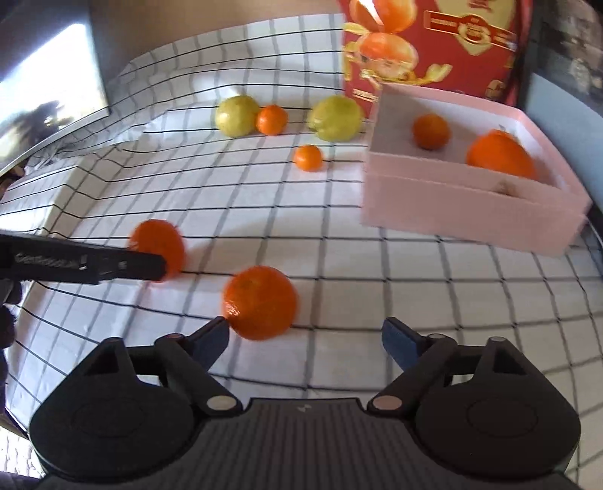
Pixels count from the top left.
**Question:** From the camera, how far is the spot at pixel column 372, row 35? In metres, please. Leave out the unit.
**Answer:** 0.269

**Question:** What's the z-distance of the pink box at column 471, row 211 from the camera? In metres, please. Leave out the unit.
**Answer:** 0.181

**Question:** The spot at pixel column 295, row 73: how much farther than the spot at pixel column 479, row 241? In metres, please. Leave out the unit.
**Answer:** 0.177

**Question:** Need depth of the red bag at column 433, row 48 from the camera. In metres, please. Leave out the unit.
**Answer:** 0.243

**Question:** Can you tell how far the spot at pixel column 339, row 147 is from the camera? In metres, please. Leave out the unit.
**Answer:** 0.314

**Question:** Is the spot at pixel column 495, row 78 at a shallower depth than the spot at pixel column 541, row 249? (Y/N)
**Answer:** N

